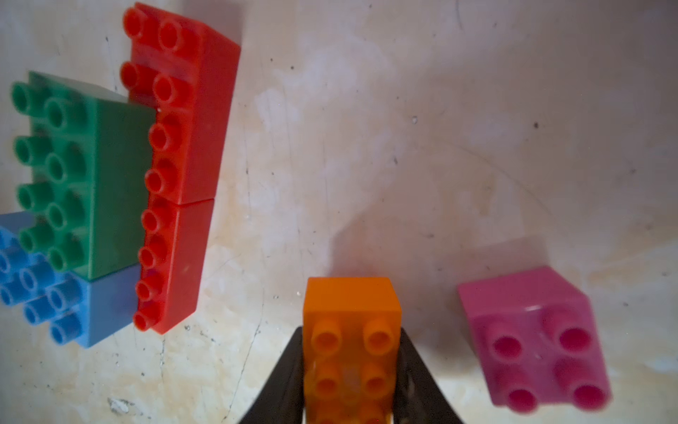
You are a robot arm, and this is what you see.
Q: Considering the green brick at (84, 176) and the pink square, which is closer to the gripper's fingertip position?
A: The pink square.
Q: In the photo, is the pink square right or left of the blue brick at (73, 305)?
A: Right.
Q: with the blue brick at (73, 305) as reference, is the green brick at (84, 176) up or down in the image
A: Up.
